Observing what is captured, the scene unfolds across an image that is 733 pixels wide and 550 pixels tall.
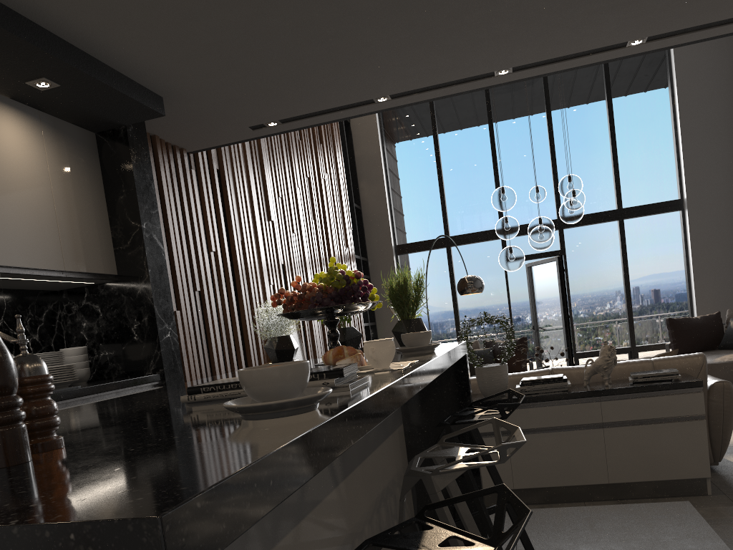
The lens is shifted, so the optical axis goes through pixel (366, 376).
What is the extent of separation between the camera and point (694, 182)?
8830mm

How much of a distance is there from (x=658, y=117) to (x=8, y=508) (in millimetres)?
10453

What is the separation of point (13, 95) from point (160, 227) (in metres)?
1.00

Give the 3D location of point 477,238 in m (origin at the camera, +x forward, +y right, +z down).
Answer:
(9.78, 1.73, -2.17)

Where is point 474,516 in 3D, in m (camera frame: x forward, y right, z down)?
(2.25, 0.39, 0.50)

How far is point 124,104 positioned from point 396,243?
23.4 ft

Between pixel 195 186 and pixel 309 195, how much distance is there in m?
2.70

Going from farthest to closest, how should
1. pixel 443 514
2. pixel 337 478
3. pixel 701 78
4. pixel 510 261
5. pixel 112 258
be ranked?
1. pixel 701 78
2. pixel 510 261
3. pixel 112 258
4. pixel 337 478
5. pixel 443 514

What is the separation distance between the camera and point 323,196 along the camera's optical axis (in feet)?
24.3

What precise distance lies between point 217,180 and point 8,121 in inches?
75.8

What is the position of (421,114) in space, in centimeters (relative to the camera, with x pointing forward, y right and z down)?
(989, 88, -415)

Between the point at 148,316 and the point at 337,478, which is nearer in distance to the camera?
the point at 337,478

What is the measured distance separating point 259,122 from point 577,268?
6.80 m

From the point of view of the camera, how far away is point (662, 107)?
29.7 ft

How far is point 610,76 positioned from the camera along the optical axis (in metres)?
9.18

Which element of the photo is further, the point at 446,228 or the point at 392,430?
the point at 446,228

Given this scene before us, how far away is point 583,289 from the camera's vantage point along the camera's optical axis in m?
9.59

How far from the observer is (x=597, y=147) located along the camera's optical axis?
933 centimetres

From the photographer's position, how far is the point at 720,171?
874 cm

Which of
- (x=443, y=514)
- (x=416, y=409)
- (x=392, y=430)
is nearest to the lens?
(x=443, y=514)

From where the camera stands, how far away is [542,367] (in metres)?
4.62

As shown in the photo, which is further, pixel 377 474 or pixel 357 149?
pixel 357 149

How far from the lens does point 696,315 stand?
9.03m
